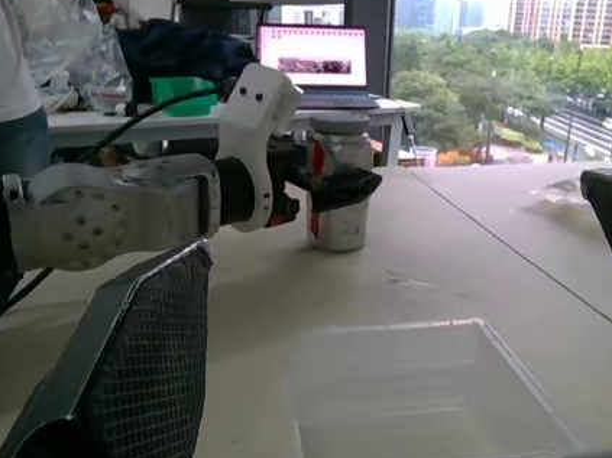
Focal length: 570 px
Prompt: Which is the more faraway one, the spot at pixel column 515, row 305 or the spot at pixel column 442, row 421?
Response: The spot at pixel column 515, row 305

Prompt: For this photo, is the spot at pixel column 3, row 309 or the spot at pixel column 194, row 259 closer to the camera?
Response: The spot at pixel column 194, row 259

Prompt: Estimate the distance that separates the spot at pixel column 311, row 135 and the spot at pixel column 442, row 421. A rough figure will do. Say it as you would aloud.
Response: Twenty-seven centimetres

